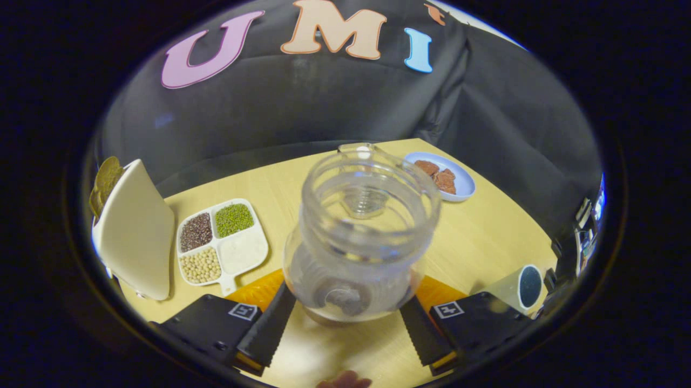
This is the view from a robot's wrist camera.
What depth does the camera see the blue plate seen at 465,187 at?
15.2 inches
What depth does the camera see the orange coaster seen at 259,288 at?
3.8 inches
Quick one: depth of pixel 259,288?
3.8 inches
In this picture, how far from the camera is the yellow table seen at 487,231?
11.3 inches
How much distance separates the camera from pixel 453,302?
2.7 inches
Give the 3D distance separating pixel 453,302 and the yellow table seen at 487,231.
12.6 inches
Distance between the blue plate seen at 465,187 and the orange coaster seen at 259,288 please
18.7 inches
